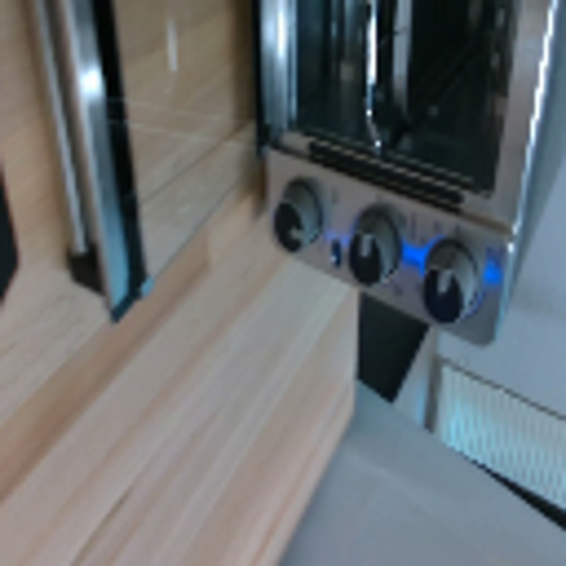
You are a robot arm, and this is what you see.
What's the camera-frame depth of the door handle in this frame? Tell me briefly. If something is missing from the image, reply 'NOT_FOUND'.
28.5 cm, roughly.

